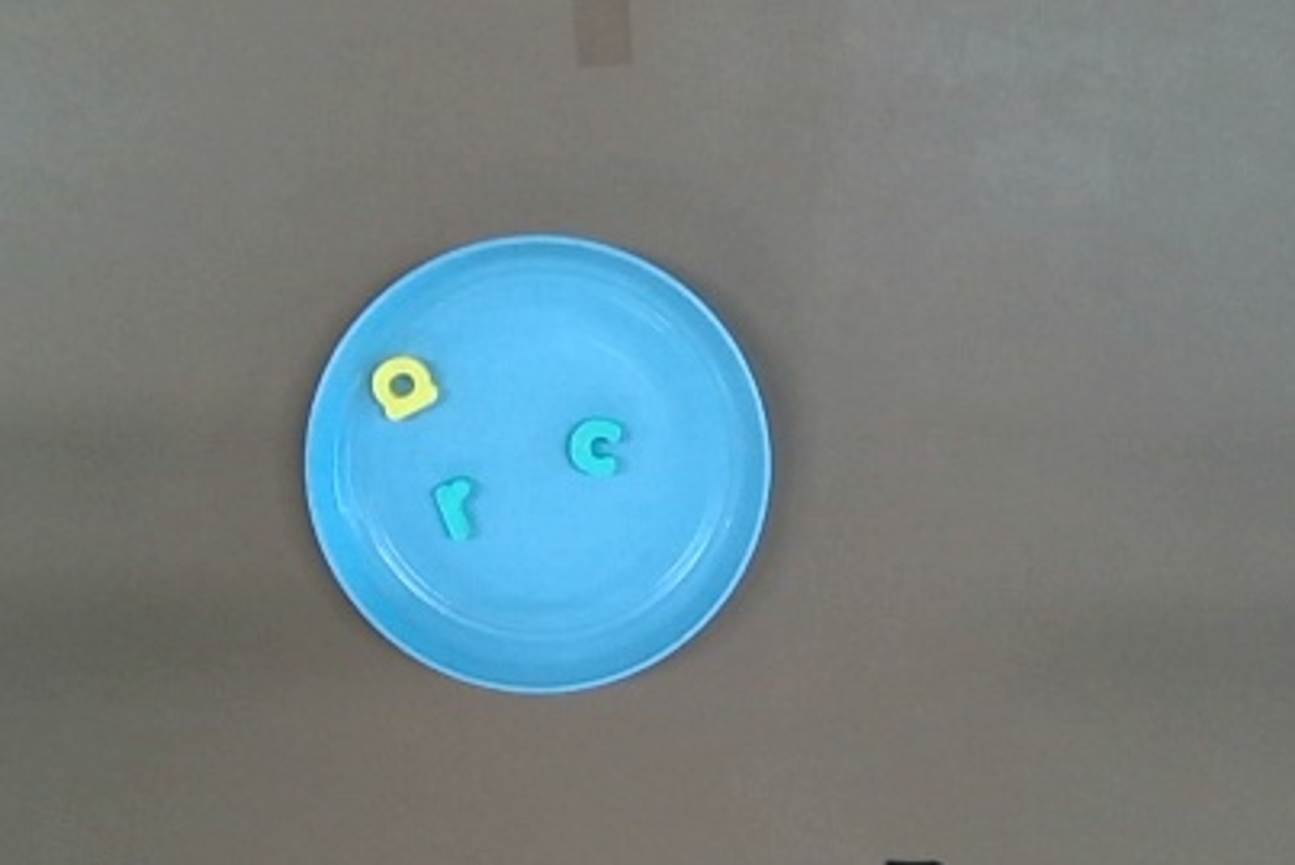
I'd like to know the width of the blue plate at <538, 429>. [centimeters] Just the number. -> 19.6
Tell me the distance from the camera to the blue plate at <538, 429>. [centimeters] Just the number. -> 54.5
